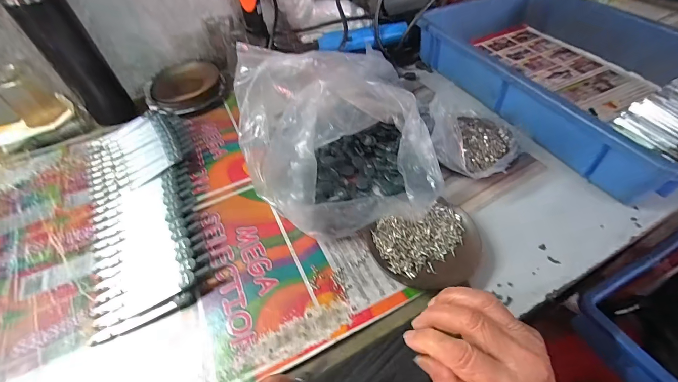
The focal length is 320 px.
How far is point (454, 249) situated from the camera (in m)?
0.33

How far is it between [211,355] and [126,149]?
329 mm

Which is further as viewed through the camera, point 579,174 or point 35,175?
point 35,175

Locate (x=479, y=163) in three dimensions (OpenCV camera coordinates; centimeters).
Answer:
(18.1, -3.5, 40.7)

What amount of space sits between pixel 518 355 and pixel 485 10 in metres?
0.62

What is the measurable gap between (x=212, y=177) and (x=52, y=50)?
0.28 metres

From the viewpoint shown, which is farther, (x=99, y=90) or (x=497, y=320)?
(x=99, y=90)

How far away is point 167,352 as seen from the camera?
0.962ft

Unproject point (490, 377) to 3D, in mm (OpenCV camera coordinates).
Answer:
(93, 114, 193)

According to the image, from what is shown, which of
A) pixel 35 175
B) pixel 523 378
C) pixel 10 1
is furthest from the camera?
pixel 35 175

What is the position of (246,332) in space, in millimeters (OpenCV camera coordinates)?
(-86, 132, 295)

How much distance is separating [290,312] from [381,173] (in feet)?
0.66

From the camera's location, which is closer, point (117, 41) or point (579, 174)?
point (579, 174)

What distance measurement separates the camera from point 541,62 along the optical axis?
1.827ft

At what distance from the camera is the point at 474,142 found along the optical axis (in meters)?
0.43

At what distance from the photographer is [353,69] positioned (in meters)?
0.46

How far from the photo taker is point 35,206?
1.368 feet

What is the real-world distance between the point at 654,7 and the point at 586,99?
0.48m

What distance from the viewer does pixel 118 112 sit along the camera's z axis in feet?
1.69

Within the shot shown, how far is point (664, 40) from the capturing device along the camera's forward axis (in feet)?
1.64

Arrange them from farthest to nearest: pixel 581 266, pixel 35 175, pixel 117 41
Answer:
1. pixel 117 41
2. pixel 35 175
3. pixel 581 266

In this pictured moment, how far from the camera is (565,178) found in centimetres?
39.2

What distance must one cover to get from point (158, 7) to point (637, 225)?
73.0cm
